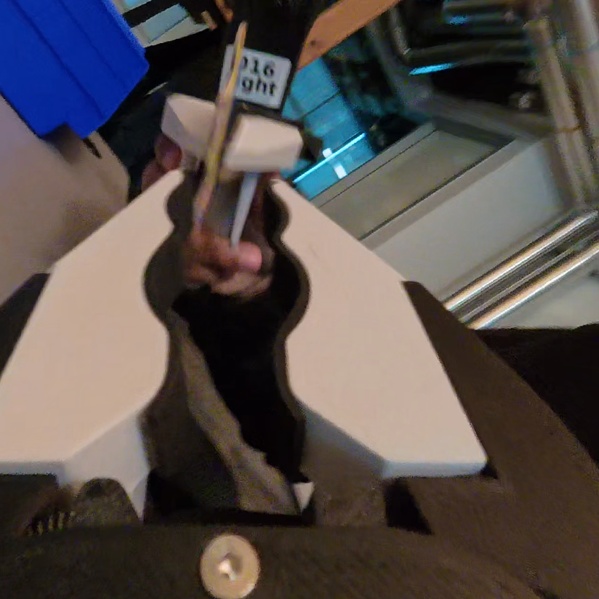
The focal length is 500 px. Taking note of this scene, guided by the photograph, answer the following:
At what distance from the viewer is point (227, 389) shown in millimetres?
394

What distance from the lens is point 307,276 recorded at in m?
0.097

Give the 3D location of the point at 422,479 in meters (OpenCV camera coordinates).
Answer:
(0.015, 0.022, 0.069)

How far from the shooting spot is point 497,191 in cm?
322.4

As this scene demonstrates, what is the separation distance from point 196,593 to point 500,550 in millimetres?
34

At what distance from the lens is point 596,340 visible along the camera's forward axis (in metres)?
0.358

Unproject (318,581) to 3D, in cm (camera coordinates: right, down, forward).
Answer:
(0.1, 2.7, 5.4)

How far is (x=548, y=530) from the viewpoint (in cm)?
6.6

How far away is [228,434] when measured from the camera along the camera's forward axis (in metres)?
0.374

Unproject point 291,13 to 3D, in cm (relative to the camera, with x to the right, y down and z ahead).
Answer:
(-0.5, -16.0, 25.7)

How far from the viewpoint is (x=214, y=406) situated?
0.381 metres

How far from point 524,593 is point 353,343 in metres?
0.038

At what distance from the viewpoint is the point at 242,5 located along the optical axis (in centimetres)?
25.7

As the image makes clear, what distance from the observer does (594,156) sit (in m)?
2.821
